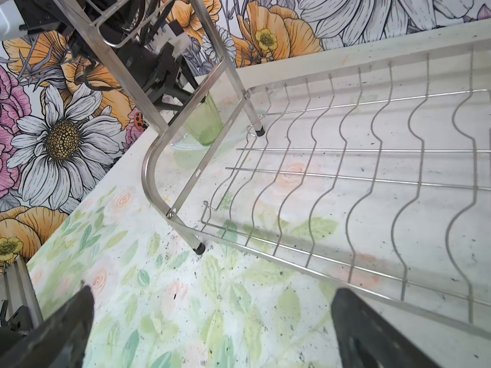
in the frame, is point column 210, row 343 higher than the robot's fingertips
No
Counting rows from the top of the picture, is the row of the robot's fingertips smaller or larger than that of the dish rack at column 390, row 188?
Larger
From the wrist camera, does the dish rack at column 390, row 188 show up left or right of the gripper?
Right
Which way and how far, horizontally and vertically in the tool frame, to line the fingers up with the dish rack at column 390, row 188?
Right: 20.1 cm / down: 5.9 cm
